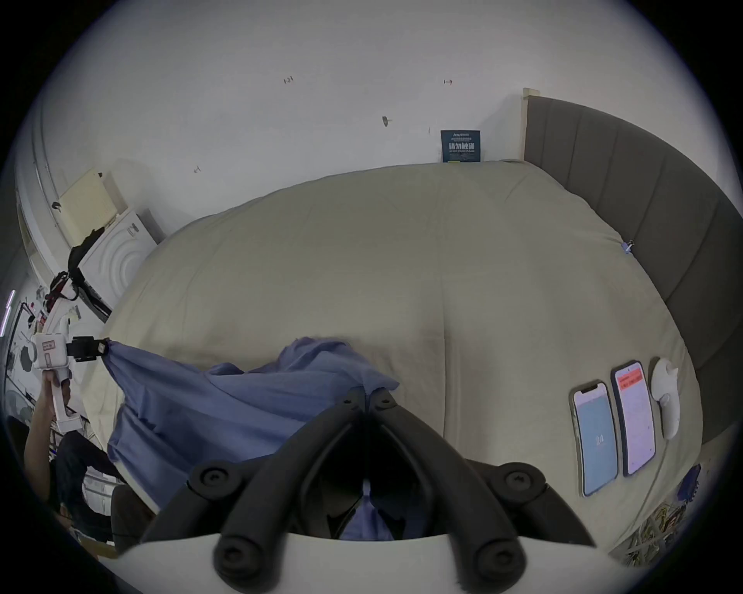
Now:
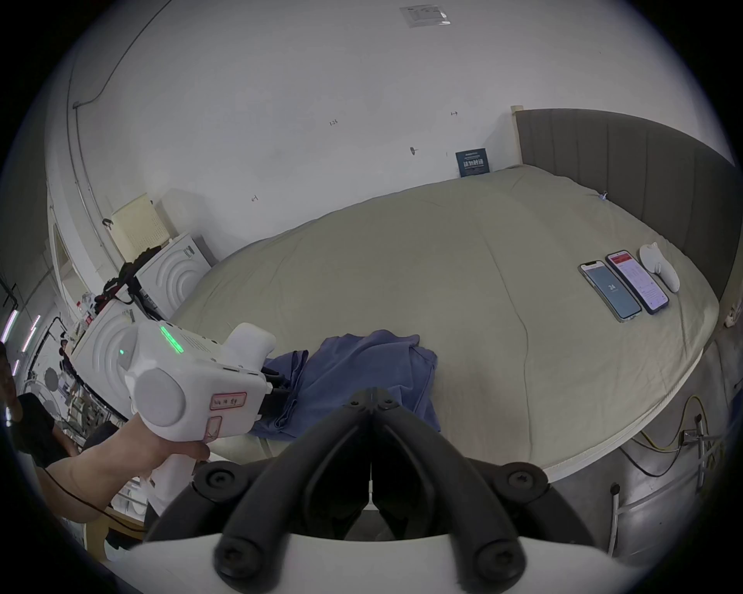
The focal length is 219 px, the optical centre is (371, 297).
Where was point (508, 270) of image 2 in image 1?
[462, 386]
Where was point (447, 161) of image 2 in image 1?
[429, 140]
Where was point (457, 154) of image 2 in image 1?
[443, 133]
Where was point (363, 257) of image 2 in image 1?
[271, 293]
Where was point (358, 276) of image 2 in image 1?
[255, 332]
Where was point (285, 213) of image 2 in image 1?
[229, 188]
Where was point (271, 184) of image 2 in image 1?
[215, 154]
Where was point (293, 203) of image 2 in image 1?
[237, 177]
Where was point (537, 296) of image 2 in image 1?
[487, 449]
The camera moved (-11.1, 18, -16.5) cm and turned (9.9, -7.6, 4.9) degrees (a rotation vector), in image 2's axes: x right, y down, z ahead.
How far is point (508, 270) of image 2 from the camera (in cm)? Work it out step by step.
In image 1: (462, 386)
Lens distortion: too large to triangulate
Depth ≈ 35.6 cm
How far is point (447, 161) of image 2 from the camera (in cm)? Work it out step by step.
In image 1: (429, 140)
Lens distortion: too large to triangulate
Depth ≈ 98.3 cm
